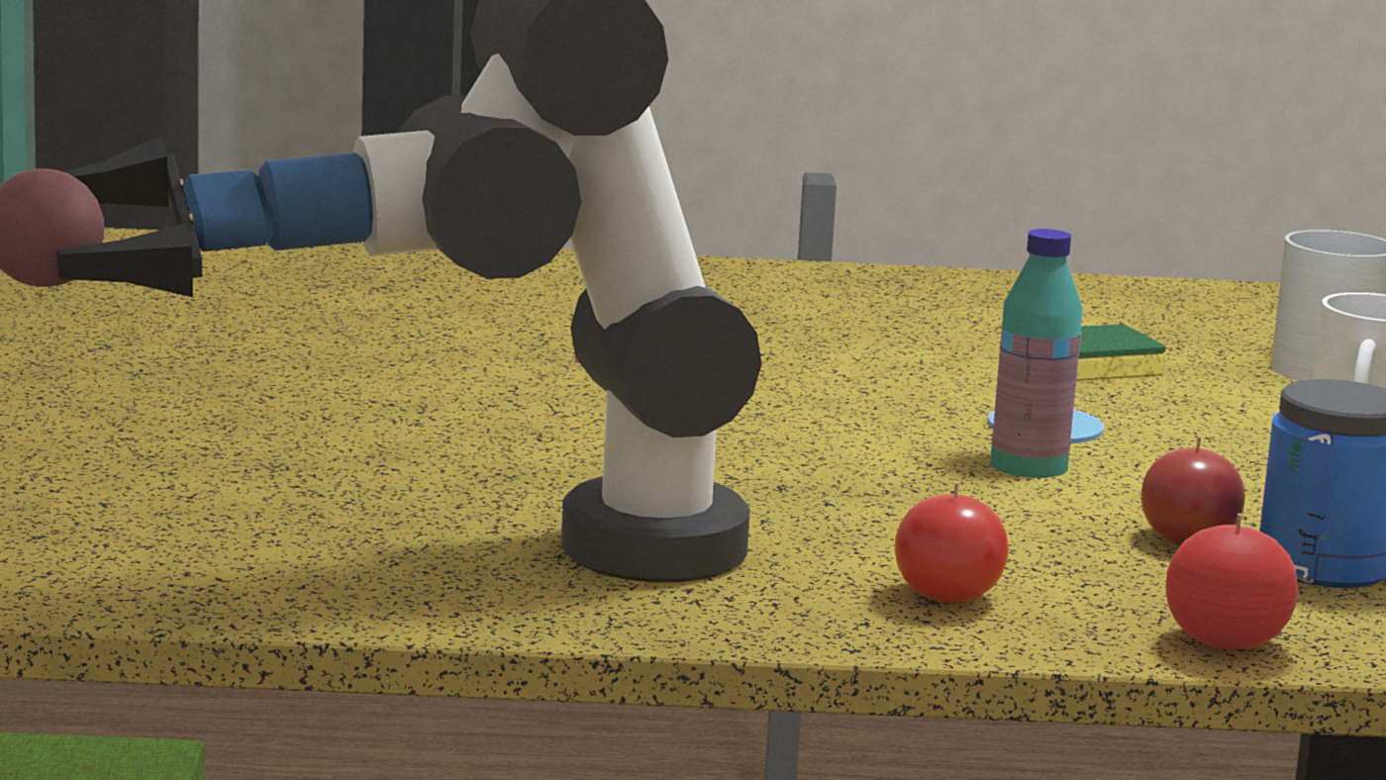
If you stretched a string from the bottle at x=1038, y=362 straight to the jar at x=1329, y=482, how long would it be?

26 cm

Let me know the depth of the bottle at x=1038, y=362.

193 cm

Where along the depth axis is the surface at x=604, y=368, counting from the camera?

171 cm

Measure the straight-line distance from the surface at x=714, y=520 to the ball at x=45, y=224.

45 cm

